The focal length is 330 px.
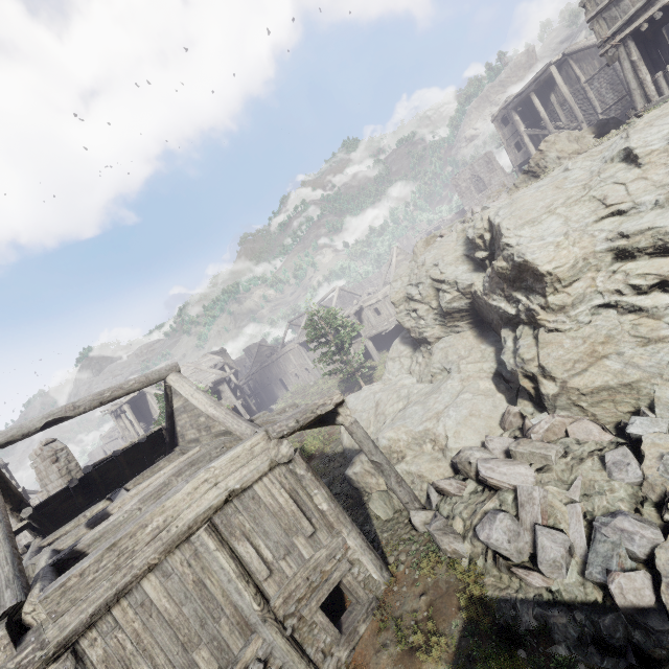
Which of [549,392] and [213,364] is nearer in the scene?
[549,392]

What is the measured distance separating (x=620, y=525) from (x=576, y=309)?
4.72 meters

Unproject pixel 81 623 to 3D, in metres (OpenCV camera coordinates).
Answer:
(-3.83, 4.37, 5.05)

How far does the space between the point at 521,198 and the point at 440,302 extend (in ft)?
15.8

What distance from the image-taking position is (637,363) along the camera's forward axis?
739 centimetres

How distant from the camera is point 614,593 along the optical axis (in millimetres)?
5031

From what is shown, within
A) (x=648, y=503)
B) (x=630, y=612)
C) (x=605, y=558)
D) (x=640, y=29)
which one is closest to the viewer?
(x=630, y=612)

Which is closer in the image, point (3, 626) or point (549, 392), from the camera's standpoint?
point (3, 626)

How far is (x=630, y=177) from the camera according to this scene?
25.9 ft

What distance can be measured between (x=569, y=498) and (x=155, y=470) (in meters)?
12.1

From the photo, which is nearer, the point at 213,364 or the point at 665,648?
the point at 665,648

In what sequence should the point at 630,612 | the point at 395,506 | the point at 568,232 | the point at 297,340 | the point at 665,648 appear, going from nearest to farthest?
the point at 665,648 < the point at 630,612 < the point at 568,232 < the point at 395,506 < the point at 297,340

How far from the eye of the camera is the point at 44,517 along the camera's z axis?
1066 centimetres

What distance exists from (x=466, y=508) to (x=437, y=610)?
221 centimetres

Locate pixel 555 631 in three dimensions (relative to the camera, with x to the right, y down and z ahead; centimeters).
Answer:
(357, 480, 539)

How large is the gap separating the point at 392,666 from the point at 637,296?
936 centimetres

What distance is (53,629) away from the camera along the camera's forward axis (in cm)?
491

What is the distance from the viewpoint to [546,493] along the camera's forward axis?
669 cm

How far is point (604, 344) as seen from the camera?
7.83 m

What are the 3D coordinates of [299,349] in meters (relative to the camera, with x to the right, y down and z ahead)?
(-4.49, 1.94, 42.88)

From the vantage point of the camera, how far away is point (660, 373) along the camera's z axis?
23.3ft

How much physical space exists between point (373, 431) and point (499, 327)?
24.0 feet

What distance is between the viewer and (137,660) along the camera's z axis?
5293 mm
